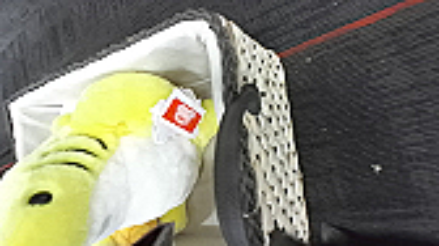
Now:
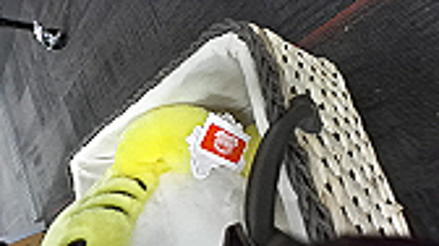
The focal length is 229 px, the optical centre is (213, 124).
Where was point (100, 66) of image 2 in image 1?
[45, 32]
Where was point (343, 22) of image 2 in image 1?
[307, 51]
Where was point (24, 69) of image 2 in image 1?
out of view
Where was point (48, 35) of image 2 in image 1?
out of view
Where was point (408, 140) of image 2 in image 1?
[343, 184]
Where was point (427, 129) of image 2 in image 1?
[361, 177]
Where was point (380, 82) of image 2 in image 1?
[329, 121]
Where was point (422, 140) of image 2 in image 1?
[355, 186]
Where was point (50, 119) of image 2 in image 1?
out of view
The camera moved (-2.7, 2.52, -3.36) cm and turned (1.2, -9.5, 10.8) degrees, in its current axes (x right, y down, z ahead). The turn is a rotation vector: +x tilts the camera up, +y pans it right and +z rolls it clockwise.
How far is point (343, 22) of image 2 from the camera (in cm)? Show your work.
Same point in image 1: (307, 51)
Lens distortion: small
Corrected for the turn = (307, 51) rotated by (-1.2, 9.5, -10.8) degrees = (337, 29)
Shift in y = 29 - 22 = 7 px, too small to triangulate
Depth: about 31.6 cm
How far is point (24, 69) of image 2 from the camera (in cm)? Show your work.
Same point in image 1: out of view, so can't triangulate
Depth: about 119.0 cm
